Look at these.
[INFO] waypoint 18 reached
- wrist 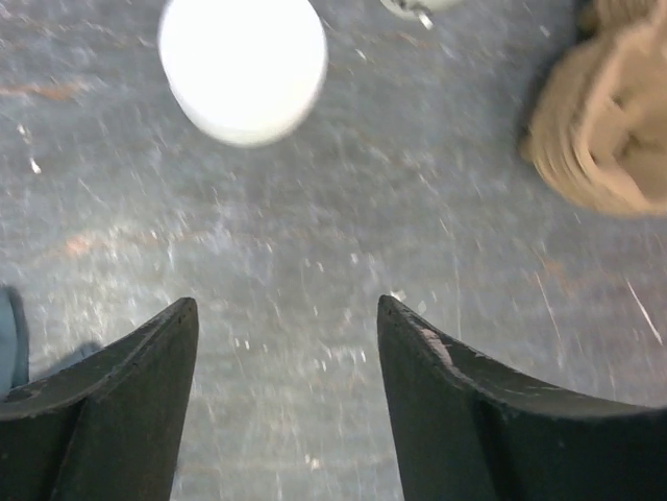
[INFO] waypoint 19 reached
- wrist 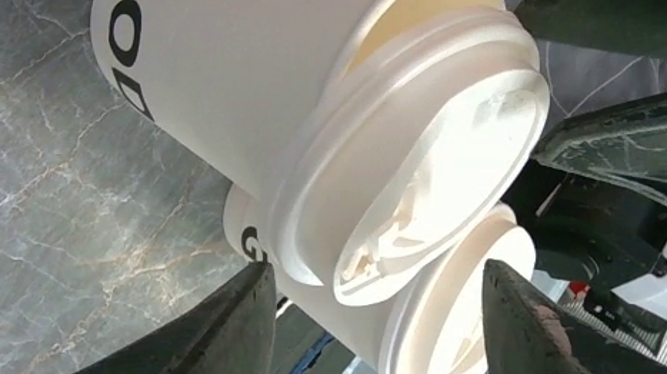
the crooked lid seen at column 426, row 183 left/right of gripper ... right
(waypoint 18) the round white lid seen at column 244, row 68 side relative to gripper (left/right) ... left
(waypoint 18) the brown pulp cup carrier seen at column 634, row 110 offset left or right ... 9.7 inches right
